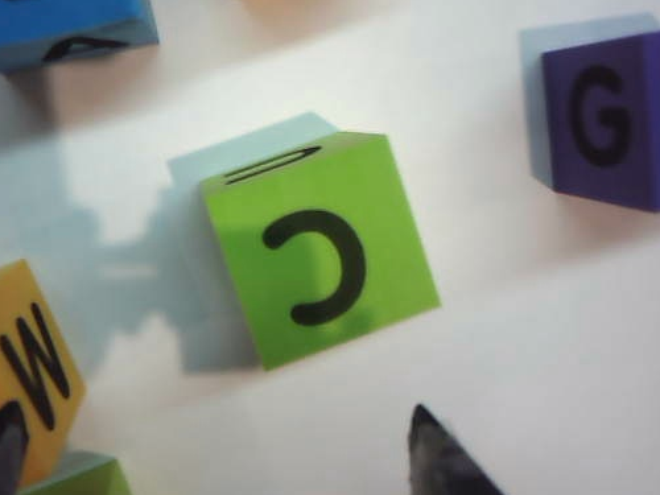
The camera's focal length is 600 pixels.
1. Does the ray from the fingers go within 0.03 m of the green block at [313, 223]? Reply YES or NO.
YES
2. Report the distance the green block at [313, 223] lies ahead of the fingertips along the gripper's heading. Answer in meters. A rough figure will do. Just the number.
0.07
